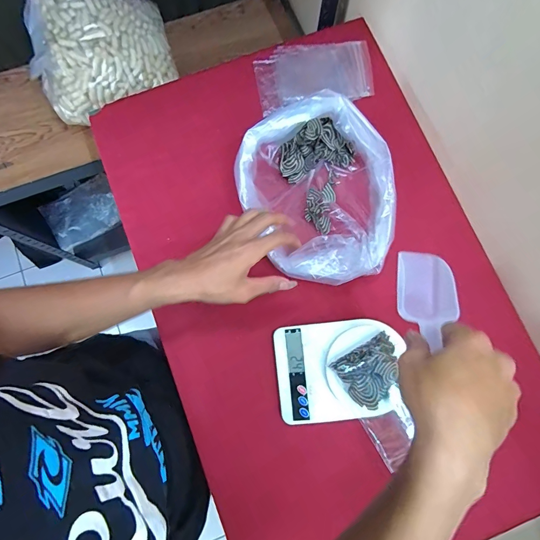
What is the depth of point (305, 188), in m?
0.442
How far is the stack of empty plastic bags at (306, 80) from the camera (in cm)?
56.4
